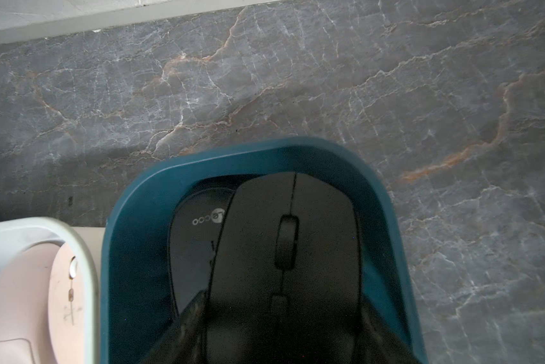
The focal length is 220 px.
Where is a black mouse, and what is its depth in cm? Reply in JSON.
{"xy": [284, 244], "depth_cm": 7.4}
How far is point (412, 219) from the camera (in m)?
0.17
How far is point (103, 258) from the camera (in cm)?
12.1
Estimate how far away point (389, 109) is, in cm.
18.0
